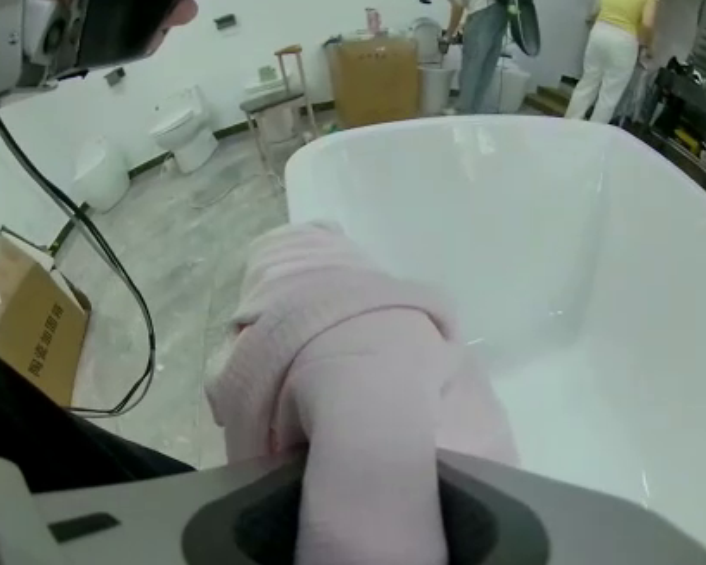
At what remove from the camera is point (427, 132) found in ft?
1.17

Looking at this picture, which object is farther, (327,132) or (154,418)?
(327,132)

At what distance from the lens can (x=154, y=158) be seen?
2.41 metres

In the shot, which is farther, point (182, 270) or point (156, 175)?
point (156, 175)

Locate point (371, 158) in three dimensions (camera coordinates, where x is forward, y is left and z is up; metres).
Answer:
(0.354, -0.025, 0.176)

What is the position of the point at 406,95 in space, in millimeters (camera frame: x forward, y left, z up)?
(1781, -382, 1436)

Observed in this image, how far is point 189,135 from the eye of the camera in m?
1.86

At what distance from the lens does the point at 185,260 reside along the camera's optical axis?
1.29 metres

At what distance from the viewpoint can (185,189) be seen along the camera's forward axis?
6.024 ft

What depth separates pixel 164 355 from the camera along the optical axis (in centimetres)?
93.8

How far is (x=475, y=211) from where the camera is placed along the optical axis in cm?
39.7

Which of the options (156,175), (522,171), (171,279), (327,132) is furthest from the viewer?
(156,175)

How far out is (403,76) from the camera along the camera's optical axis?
166.9 centimetres

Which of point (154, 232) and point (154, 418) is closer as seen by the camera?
point (154, 418)

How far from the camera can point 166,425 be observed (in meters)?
0.74

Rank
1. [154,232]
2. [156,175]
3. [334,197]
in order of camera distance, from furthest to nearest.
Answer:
[156,175] > [154,232] > [334,197]

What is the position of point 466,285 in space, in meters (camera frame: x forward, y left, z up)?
(0.437, -0.202, -0.003)

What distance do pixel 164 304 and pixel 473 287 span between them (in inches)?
51.71

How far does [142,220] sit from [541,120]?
7.727 ft

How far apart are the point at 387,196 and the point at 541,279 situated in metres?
0.36

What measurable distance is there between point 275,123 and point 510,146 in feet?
6.71

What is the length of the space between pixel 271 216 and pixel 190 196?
88.3 centimetres

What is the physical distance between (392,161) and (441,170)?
0.250 ft
